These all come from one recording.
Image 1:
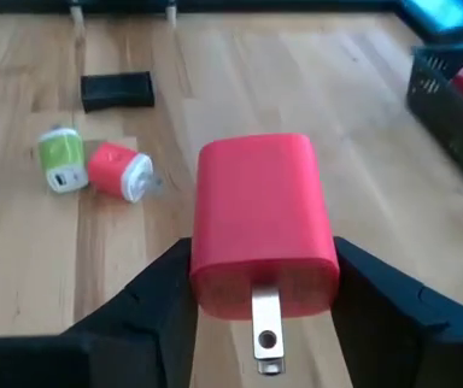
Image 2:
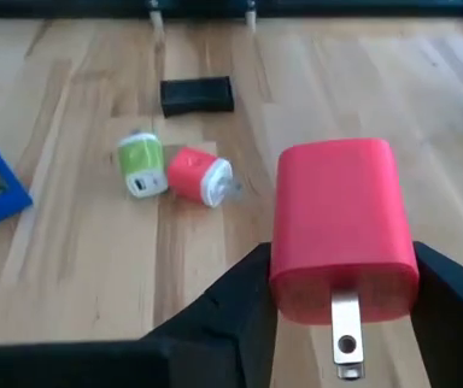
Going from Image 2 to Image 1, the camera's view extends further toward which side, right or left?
Right.
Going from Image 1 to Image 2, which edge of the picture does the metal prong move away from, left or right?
Left.
